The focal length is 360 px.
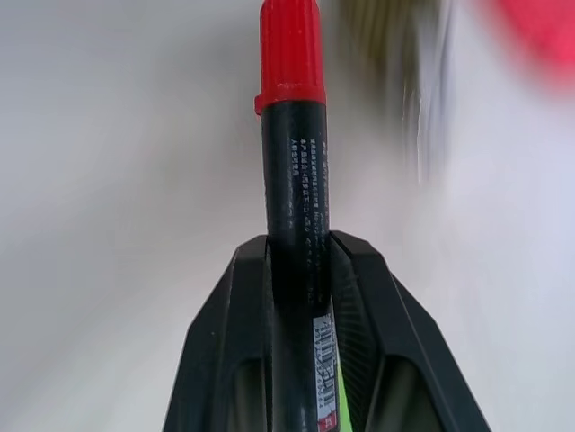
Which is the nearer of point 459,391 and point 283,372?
point 459,391

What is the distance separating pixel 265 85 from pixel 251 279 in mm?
50

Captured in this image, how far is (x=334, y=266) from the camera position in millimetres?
89

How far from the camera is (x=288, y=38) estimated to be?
88 millimetres

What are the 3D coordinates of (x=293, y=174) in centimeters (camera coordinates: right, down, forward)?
(0.3, -1.0, 8.8)

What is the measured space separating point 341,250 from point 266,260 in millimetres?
18

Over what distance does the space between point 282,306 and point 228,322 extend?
0.092 ft

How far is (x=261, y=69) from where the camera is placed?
94mm

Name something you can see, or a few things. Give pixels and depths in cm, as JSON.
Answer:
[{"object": "red cap", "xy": [292, 54], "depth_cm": 8.8}]

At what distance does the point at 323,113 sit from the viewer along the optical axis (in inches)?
3.64

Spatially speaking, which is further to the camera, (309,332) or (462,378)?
(309,332)

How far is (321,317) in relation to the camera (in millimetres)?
89

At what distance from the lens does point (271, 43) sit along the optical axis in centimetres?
9.0

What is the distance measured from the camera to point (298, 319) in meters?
0.09

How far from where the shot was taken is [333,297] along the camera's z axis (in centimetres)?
9.0

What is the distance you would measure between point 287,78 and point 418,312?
2.41 inches

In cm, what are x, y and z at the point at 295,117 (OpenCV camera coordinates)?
(0.3, -2.4, 8.7)
